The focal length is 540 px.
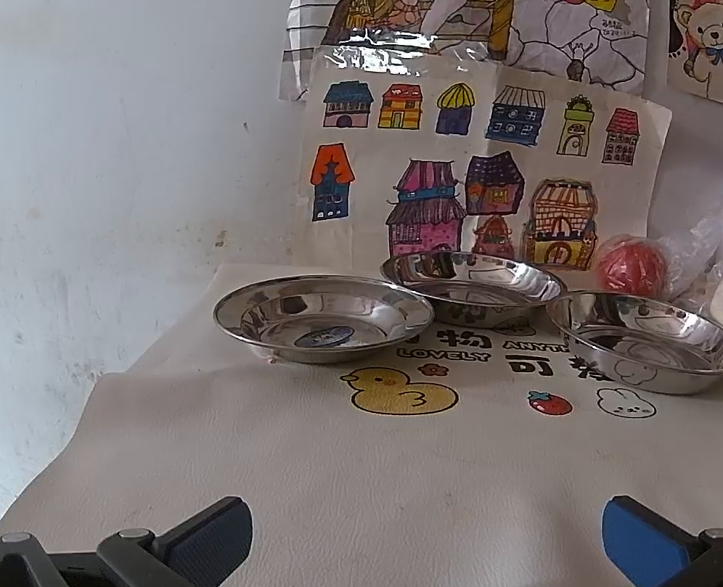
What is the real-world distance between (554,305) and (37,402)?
693mm

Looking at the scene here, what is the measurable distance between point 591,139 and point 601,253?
0.419 feet

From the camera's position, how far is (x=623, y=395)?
1.089ft

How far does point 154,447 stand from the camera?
0.262 metres

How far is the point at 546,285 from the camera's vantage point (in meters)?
0.489

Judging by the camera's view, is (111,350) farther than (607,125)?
Yes

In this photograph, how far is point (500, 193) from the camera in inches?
21.81

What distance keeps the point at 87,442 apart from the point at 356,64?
43.6cm

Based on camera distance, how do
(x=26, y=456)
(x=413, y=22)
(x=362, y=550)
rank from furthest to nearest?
(x=26, y=456) > (x=413, y=22) > (x=362, y=550)

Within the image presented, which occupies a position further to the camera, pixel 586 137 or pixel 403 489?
pixel 586 137

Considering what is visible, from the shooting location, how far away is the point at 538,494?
234 millimetres

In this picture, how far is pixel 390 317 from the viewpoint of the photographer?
42.8cm

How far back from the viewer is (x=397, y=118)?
0.541 m

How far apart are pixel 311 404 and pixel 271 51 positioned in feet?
1.296

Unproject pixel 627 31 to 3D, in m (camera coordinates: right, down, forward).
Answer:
(0.274, -0.297, 0.488)

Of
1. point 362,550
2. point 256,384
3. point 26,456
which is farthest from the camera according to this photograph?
point 26,456

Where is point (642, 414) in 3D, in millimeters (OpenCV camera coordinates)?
(180, 74, 307)

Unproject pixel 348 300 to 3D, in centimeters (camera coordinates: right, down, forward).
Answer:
(-1.1, 0.6, 45.5)

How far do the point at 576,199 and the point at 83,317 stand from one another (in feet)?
1.990

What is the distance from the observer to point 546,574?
0.183 meters

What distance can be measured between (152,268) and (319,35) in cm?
31.9

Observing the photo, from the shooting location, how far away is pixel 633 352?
0.384 m

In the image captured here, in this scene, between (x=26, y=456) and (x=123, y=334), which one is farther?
(x=26, y=456)
